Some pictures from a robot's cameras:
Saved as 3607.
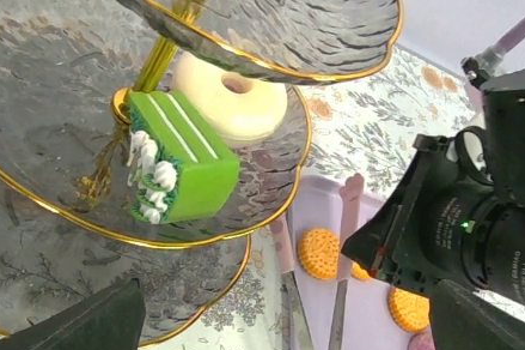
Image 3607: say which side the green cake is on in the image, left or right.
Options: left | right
left

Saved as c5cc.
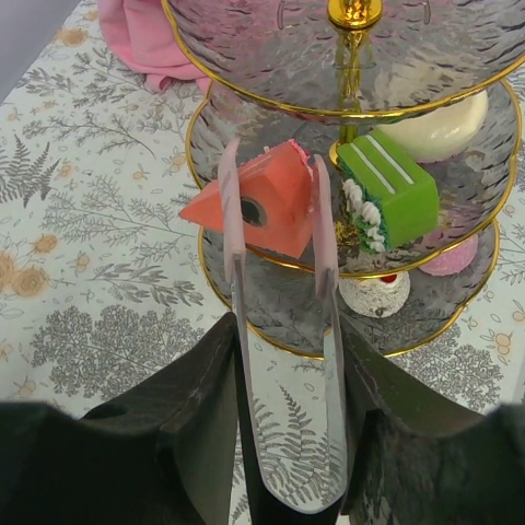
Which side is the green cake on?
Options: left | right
right

